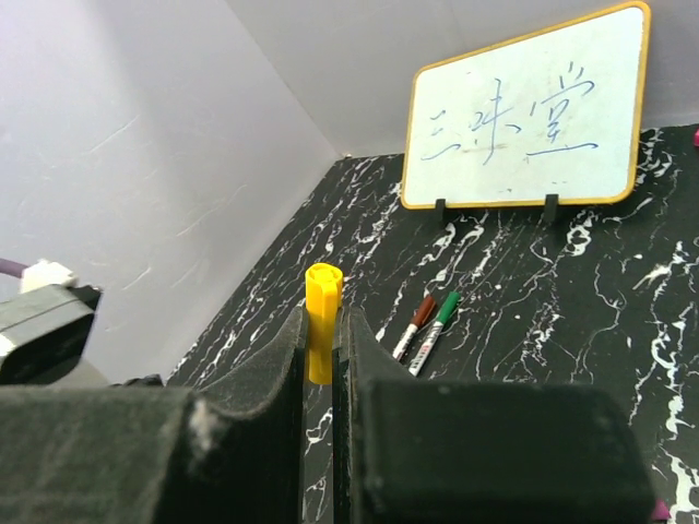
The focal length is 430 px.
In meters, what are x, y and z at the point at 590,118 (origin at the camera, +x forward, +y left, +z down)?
(0.460, -0.260, -0.160)

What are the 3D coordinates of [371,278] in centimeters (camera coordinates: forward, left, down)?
(61.0, -3.1, 1.8)

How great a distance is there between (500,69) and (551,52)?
6.2 centimetres

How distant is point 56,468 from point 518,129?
0.57 metres

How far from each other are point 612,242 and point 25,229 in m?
0.77

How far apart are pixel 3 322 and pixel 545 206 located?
47.2cm

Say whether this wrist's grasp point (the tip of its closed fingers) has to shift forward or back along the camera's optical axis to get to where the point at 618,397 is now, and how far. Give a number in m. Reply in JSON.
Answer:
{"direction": "forward", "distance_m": 0.192}

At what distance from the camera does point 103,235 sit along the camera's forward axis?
27.25 inches

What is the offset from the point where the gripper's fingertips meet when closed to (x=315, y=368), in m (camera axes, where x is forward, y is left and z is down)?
(0.003, 0.004, 0.020)

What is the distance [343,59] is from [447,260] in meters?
0.41

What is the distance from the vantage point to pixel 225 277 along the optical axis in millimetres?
832

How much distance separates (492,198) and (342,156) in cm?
49.4

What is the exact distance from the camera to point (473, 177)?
1.813ft

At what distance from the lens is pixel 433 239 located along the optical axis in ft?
1.94

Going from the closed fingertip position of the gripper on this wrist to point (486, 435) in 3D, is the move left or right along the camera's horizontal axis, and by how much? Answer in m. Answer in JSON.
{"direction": "right", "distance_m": 0.018}

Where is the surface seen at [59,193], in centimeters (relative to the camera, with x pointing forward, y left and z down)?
(64.8, 44.3, -11.0)

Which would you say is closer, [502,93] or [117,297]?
[502,93]

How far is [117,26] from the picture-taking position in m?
0.67

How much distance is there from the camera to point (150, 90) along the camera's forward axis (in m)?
0.71

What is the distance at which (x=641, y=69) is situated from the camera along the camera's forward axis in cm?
43.1

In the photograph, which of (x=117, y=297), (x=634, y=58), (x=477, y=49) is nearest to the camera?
(x=634, y=58)

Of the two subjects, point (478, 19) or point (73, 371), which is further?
point (478, 19)

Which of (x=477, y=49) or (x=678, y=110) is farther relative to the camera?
(x=477, y=49)

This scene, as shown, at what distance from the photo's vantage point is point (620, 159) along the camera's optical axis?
17.12 inches

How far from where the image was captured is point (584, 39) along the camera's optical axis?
472 millimetres

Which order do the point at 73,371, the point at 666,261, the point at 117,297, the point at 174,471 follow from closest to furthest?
1. the point at 174,471
2. the point at 73,371
3. the point at 666,261
4. the point at 117,297

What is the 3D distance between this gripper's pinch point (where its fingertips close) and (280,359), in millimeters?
57
